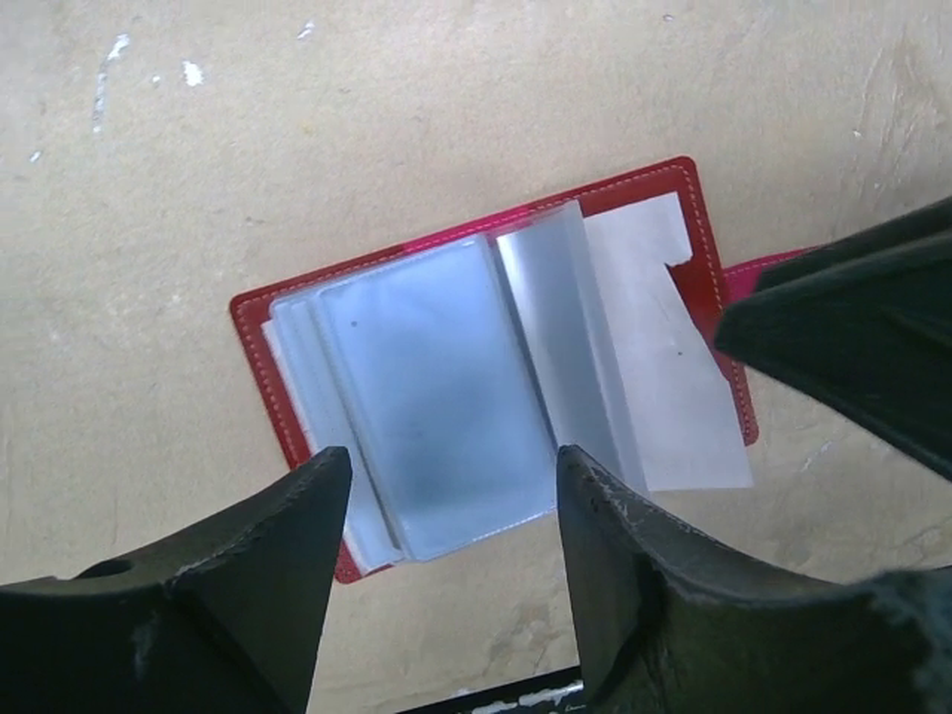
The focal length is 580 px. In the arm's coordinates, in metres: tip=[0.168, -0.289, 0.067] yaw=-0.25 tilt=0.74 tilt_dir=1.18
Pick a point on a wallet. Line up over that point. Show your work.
Wallet: pixel (454, 353)
Where the gripper would land: (441, 426)
Offset right in the picture ≈ 0.004 m
Offset up in the picture ≈ 0.024 m
Picture right, in the arm's axes = (cos(yaw), sin(yaw)) = (cos(-0.25), sin(-0.25)) = (0.969, -0.247)
Picture up, in the arm's axes = (-sin(yaw), cos(yaw)) = (0.247, 0.969)
Move = offset right × picture right + offset up × picture up = 0.004 × (0.969, -0.247) + 0.024 × (0.247, 0.969) = (0.010, 0.022) m
Target = tip + move = (0.168, -0.289) + (0.010, 0.022) = (0.178, -0.267) m
Distance to move = √(0.010² + 0.022²) = 0.024 m
Lined up before the move (within 0.02 m)? 0.024 ≥ 0.02, so no
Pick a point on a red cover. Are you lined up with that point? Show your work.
Red cover: pixel (699, 278)
Where the gripper would land: (441, 426)
Offset right in the picture ≈ 0.092 m
Offset up in the picture ≈ 0.048 m
Picture right, in the arm's axes = (cos(yaw), sin(yaw)) = (cos(-0.25), sin(-0.25)) = (0.969, -0.247)
Picture up, in the arm's axes = (-sin(yaw), cos(yaw)) = (0.247, 0.969)
Move = offset right × picture right + offset up × picture up = 0.092 × (0.969, -0.247) + 0.048 × (0.247, 0.969) = (0.101, 0.024) m
Target = tip + move = (0.168, -0.289) + (0.101, 0.024) = (0.269, -0.265) m
Distance to move = √(0.101² + 0.024²) = 0.104 m
Lined up (within 0.02 m)? 0.104 ≥ 0.02, so no
